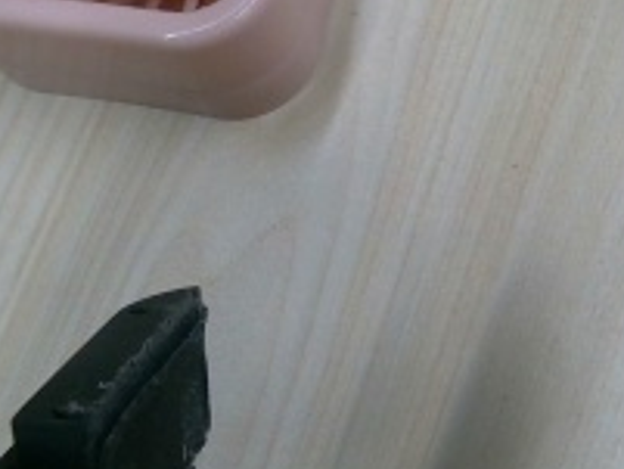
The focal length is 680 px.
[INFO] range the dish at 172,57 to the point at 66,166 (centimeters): 4.7
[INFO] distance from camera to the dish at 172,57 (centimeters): 14.3
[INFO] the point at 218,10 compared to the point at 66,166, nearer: point at 218,10
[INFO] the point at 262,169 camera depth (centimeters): 16.2
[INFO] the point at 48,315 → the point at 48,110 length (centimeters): 5.1
